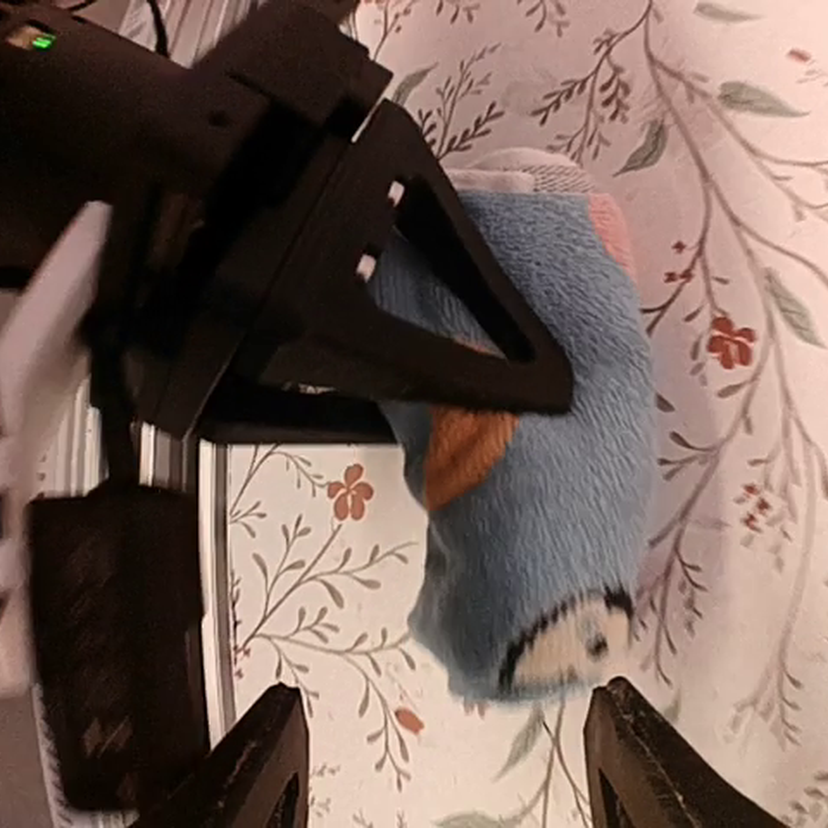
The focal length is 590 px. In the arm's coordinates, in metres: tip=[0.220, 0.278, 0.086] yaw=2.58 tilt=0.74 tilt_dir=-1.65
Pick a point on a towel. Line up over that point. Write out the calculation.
Towel: pixel (533, 499)
Going straight down, the gripper lands at: (492, 676)
Offset right in the picture ≈ 0.009 m
Offset up in the picture ≈ 0.038 m
Picture right, in the arm's axes = (cos(yaw), sin(yaw)) = (cos(2.58), sin(2.58)) = (-0.846, 0.533)
Picture up, in the arm's axes = (-sin(yaw), cos(yaw)) = (-0.533, -0.846)
Move = offset right × picture right + offset up × picture up = 0.009 × (-0.846, 0.533) + 0.038 × (-0.533, -0.846) = (-0.028, -0.027) m
Goal = tip + move = (0.220, 0.278) + (-0.028, -0.027) = (0.192, 0.251) m
Distance to move = √((-0.028)² + (-0.027)²) = 0.039 m
Lined up already (within 0.02 m)? 0.039 ≥ 0.02, so no
